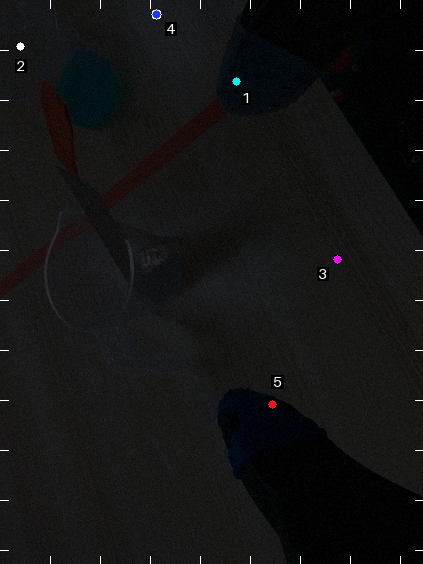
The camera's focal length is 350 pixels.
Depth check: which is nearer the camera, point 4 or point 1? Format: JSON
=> {"answer": "point 1"}
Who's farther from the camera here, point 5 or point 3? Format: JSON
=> {"answer": "point 3"}
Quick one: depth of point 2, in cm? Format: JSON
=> {"answer_cm": 33.8}
